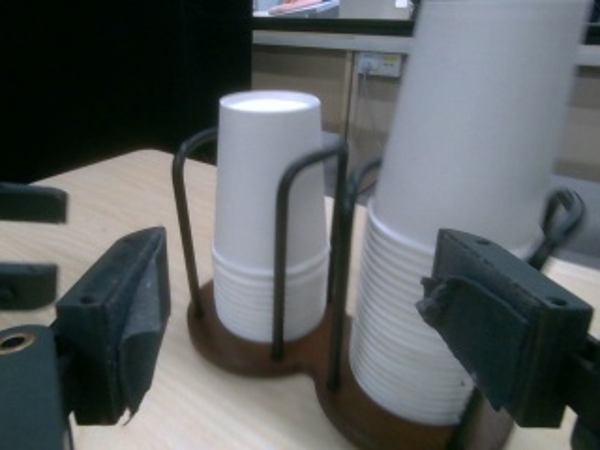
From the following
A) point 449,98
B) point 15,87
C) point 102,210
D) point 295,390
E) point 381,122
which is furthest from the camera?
point 381,122

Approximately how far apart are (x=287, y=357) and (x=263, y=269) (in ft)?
0.18

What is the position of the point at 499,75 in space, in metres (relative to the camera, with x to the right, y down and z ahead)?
(0.070, -0.053, 0.150)

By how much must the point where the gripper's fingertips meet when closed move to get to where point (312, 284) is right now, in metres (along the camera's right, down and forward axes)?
(0.009, 0.029, 0.133)

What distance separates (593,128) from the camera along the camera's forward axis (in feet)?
4.33

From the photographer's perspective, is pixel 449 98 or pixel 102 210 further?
pixel 102 210

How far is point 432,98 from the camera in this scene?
15.9cm

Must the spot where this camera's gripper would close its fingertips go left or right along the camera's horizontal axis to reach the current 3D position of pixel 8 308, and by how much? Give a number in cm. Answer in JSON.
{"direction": "left", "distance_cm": 13.4}

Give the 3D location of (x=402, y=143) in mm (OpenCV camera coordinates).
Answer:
(41, -33, 171)

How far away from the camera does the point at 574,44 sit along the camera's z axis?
6.04 inches

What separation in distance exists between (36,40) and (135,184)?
68.8 cm

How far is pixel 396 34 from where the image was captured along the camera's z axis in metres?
1.17

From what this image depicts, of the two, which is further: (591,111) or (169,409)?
(591,111)

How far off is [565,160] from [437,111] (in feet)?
4.87

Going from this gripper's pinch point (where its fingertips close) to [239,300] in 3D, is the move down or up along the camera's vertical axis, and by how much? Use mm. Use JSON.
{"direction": "down", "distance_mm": 39}

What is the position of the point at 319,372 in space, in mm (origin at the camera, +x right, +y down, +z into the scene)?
(11, 83, 232)

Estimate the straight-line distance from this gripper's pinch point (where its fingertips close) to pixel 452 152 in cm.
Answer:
8.2

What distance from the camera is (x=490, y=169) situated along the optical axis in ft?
0.52

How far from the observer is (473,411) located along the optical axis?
0.18m

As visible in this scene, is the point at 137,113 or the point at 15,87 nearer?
the point at 15,87

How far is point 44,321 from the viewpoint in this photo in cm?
26.8

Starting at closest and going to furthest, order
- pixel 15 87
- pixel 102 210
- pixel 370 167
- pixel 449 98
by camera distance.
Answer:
pixel 449 98 → pixel 370 167 → pixel 102 210 → pixel 15 87

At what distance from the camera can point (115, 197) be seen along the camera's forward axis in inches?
18.00

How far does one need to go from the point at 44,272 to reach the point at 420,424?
0.639 ft

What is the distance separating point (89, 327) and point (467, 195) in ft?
0.46

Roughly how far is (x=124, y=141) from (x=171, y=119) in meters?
0.16

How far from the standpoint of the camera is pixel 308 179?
0.714ft
